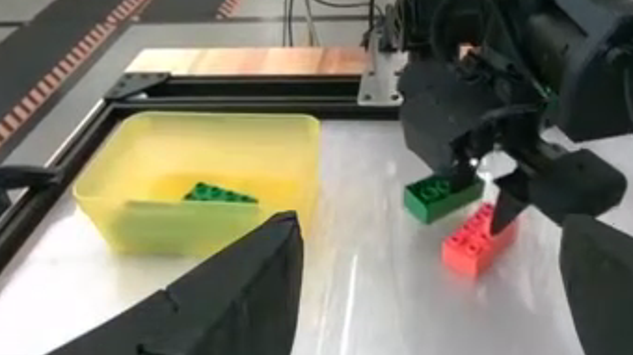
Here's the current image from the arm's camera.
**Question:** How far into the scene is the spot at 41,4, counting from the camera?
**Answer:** Around 123.4 inches

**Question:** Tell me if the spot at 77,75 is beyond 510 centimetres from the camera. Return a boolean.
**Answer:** False

